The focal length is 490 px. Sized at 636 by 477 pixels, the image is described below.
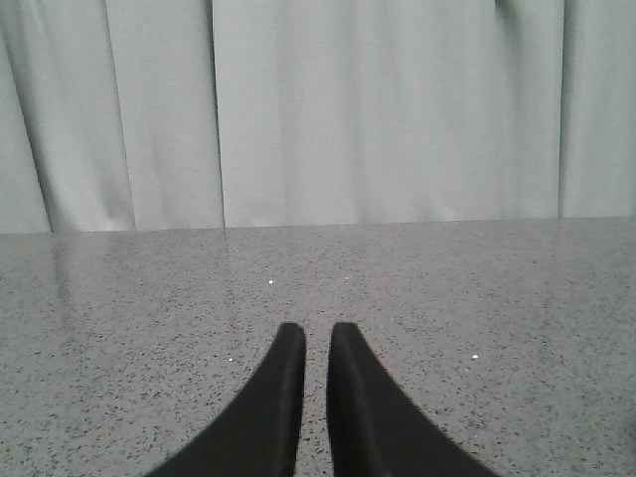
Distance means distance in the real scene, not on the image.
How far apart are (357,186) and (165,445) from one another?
43.9 centimetres

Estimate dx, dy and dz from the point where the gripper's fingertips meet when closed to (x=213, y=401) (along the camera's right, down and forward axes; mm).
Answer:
(-62, 76, 176)

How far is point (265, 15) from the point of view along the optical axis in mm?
579

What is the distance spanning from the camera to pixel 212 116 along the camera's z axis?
616 mm

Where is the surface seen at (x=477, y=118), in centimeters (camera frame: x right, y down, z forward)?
(19.8, -12.4, 61.3)

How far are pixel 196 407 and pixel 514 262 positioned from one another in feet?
1.10

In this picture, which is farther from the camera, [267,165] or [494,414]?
[267,165]

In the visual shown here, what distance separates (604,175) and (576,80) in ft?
0.41

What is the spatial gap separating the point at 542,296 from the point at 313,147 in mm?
328

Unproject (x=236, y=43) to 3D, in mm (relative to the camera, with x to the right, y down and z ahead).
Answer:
(-99, -209, 588)

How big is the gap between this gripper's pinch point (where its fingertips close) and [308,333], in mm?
255

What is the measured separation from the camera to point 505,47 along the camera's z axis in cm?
60.0

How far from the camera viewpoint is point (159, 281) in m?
0.48

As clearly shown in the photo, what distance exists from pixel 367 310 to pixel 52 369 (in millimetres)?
231

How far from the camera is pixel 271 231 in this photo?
62.5 centimetres

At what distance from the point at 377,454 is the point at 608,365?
308 millimetres

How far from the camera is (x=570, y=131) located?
1.996ft

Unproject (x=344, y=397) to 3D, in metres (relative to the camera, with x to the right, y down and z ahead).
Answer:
(0.005, 0.032, 0.087)

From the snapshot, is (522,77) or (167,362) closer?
(167,362)

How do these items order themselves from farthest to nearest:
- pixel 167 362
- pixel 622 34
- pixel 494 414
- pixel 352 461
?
pixel 622 34, pixel 167 362, pixel 494 414, pixel 352 461

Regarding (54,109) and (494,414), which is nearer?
(494,414)

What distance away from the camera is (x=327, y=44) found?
1.957 feet

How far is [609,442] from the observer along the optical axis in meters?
0.25

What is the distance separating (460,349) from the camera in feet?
1.11

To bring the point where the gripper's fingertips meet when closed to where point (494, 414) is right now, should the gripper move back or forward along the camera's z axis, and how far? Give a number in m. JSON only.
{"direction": "forward", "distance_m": 0.156}

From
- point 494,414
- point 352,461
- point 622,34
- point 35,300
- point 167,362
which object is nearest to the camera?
point 352,461

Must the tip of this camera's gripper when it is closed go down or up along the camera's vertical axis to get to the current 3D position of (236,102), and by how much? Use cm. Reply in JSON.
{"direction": "up", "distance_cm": 17.6}
